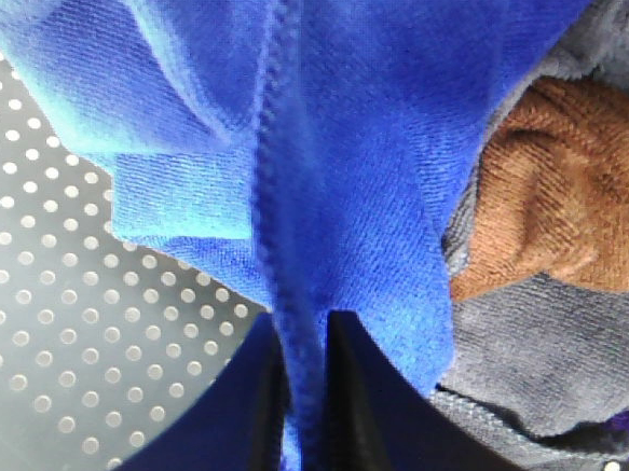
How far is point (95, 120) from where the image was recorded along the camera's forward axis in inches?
4.98

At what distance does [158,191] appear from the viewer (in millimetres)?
150

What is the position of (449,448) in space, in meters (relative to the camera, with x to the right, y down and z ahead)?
(0.017, 0.027, 0.070)

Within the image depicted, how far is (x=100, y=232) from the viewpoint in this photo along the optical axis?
0.202 m

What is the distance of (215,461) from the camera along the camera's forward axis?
2.60 inches

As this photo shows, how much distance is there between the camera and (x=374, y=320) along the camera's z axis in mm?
140

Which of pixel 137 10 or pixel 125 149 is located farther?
pixel 125 149

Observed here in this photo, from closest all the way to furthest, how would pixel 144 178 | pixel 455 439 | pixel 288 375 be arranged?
pixel 455 439 → pixel 288 375 → pixel 144 178

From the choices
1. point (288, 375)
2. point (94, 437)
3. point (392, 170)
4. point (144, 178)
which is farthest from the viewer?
point (94, 437)

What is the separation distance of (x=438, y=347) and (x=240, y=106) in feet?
0.283

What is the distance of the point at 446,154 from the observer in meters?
0.131

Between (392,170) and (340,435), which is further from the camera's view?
(392,170)

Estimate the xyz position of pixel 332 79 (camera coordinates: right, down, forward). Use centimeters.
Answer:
(0.4, -3.4, 11.4)

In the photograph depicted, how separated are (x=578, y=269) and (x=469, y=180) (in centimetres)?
3.8

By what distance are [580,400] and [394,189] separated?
0.290 feet

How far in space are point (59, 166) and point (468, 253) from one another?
156 mm

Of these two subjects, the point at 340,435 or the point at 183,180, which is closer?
the point at 340,435

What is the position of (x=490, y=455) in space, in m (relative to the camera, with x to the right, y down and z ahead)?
(0.022, 0.027, 0.069)

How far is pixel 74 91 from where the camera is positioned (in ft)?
0.400

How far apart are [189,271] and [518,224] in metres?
0.124

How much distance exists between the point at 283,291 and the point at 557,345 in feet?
0.337

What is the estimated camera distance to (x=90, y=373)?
182mm

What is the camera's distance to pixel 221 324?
8.16 inches
